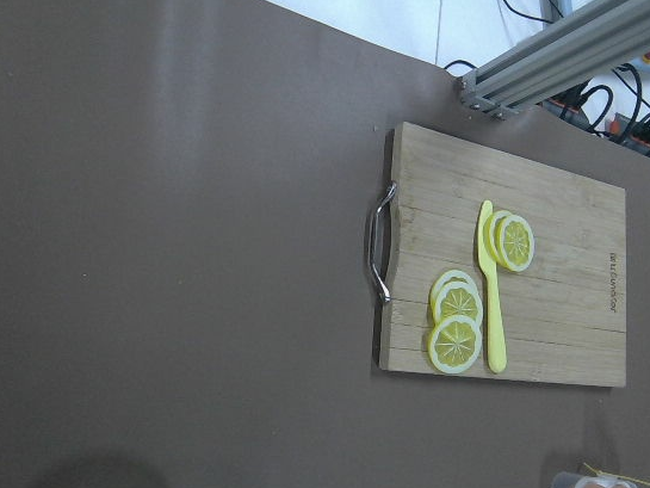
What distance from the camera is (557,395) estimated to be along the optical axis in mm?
612

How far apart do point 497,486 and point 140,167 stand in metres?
0.461

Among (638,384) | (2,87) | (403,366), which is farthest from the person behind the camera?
(638,384)

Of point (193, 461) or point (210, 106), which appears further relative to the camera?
point (210, 106)

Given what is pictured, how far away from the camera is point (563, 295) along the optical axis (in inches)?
24.10

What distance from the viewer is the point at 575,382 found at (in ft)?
1.987

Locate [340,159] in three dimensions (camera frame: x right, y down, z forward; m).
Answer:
(0.015, -0.080, 0.525)

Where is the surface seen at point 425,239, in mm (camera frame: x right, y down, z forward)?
(97, -5, 536)

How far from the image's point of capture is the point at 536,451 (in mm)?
588

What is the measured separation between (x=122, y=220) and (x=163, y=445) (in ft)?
0.580

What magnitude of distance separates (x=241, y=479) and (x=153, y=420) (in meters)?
0.088

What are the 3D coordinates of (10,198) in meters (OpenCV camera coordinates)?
(-0.226, -0.033, 0.396)

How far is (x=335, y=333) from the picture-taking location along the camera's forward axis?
1.638ft

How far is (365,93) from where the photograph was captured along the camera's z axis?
547 millimetres

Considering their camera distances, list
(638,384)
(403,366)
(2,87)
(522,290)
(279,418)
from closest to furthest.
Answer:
(2,87)
(279,418)
(403,366)
(522,290)
(638,384)

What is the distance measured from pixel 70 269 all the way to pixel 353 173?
261 mm

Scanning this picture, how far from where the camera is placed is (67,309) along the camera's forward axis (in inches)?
15.88

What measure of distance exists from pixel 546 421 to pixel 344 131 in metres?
0.380

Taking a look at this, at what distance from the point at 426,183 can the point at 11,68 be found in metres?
0.364

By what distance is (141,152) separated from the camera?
44.2cm

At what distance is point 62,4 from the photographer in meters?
0.430

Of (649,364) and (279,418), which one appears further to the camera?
(649,364)

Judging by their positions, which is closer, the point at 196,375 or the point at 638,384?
the point at 196,375
